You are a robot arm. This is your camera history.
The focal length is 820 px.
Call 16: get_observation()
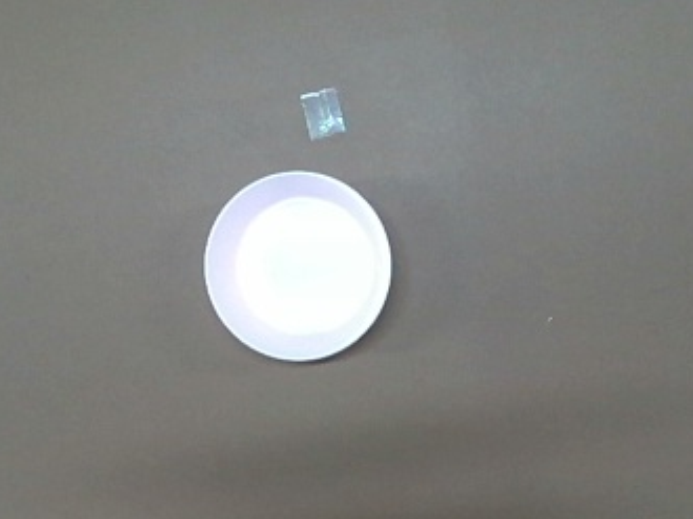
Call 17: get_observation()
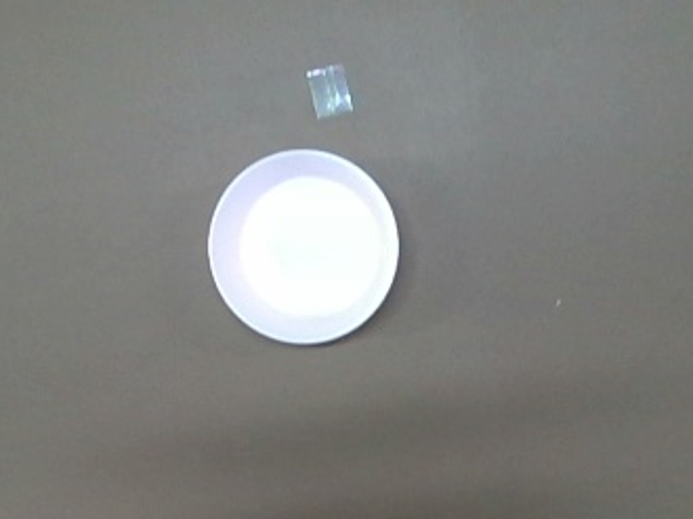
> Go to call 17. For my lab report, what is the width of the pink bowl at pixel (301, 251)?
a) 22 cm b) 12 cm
b
